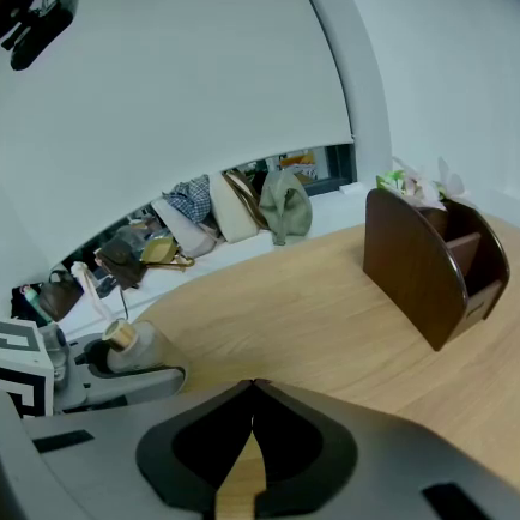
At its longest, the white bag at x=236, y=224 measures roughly 9.8 in.
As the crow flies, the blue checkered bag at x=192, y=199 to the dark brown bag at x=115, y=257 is 14.7 in.
